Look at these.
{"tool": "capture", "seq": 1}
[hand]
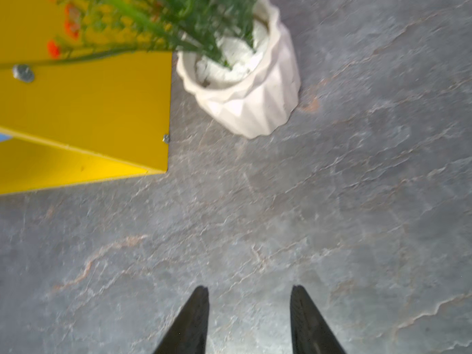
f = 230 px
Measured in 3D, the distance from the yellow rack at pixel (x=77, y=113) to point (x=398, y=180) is 25.3cm.
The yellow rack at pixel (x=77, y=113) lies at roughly 17.9cm from the camera.
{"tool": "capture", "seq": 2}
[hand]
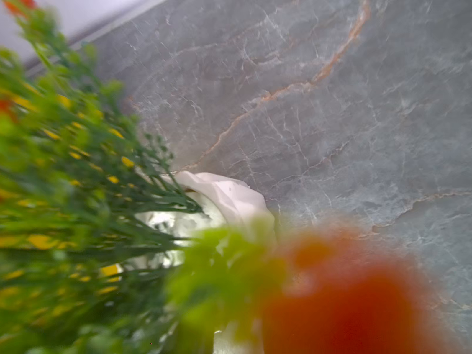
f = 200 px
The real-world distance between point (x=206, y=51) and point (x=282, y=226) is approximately 17.5cm.
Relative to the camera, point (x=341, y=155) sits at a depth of 15.1cm.
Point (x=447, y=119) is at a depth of 13.1cm.
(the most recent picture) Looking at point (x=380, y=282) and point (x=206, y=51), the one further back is point (x=206, y=51).
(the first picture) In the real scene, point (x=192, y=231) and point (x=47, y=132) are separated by 14.1cm, point to point.
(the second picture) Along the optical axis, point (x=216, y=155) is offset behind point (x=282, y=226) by 2.5cm.
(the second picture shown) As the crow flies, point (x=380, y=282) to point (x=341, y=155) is 8.5cm.
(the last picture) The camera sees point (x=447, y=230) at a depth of 12.7cm.
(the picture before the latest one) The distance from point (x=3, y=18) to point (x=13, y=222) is 34.4cm.
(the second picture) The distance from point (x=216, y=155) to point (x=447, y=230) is 17.2cm.
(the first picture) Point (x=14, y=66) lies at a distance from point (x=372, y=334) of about 29.2cm.
